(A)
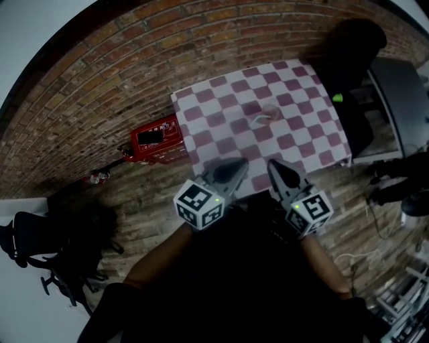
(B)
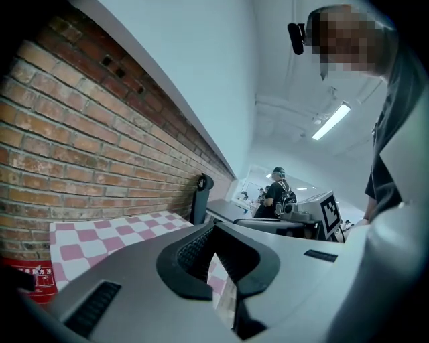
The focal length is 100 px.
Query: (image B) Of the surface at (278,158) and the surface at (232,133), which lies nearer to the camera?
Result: Looks like the surface at (232,133).
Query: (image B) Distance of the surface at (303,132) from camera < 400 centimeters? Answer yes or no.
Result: Yes
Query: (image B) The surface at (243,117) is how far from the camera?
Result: About 128 centimeters from the camera.
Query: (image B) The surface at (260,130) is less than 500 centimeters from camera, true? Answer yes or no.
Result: Yes
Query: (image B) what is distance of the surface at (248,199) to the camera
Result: 429 centimeters, roughly.
